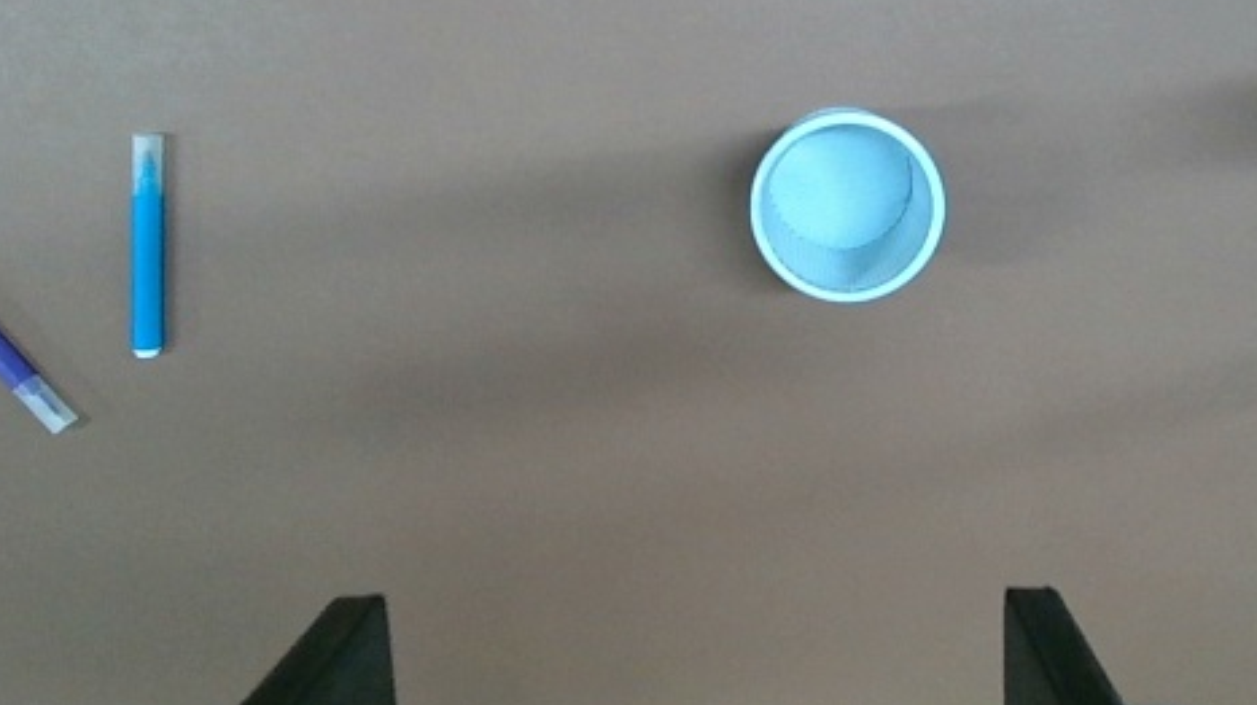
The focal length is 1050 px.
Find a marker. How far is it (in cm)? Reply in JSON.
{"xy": [149, 143], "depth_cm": 58.7}
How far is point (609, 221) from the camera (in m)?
0.591
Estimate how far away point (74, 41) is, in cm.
57.9
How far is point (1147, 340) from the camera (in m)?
0.595
